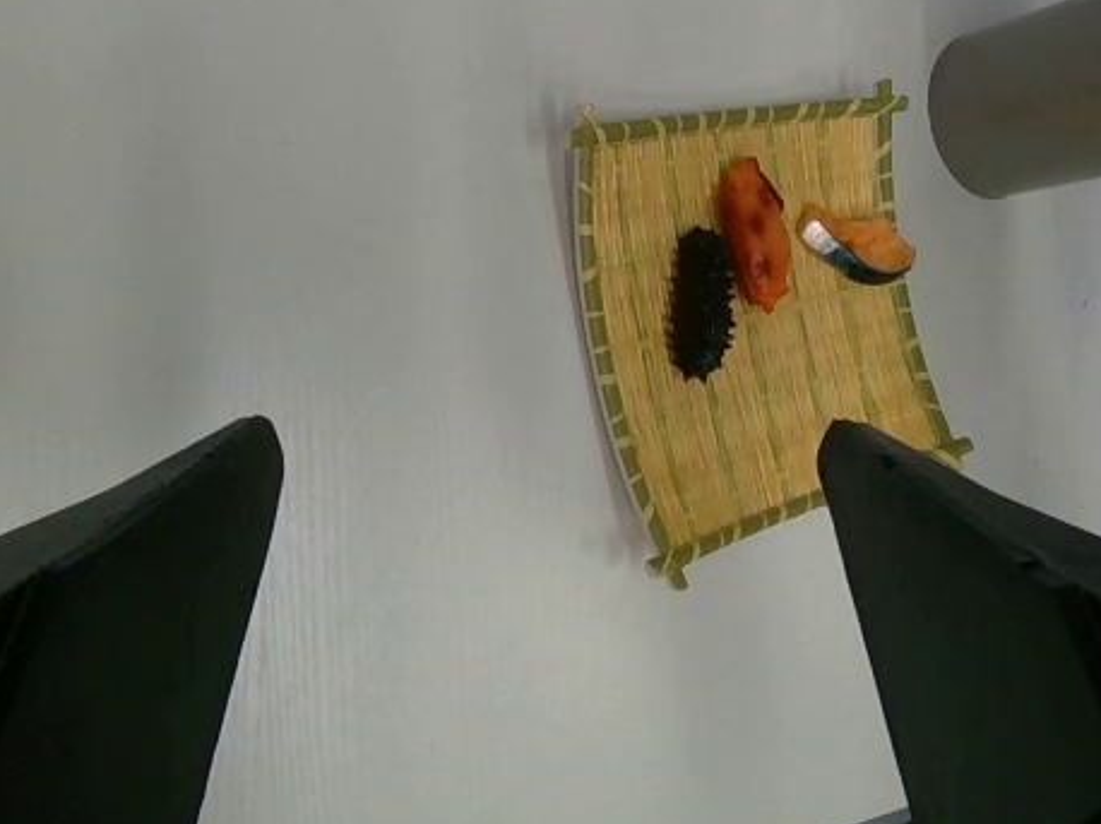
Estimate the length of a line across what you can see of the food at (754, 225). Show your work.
Real span ≈ 7.7 cm
Edges: (741, 158), (771, 309)
Span in the image = √((771 - 741)² + (309 - 158)²) = 154 px
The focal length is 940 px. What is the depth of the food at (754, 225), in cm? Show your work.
Distance from the camera = focal length · real span / span in the image = 940 · 7.7 / 154 = 47.0 cm
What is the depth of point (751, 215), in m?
0.460
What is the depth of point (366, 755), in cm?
37.4
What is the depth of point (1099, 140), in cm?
49.4
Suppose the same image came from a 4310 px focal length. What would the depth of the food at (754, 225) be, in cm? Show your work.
Distance from the camera = focal length · real span / span in the image = 4310 · 7.7 / 154 = 215.5 cm
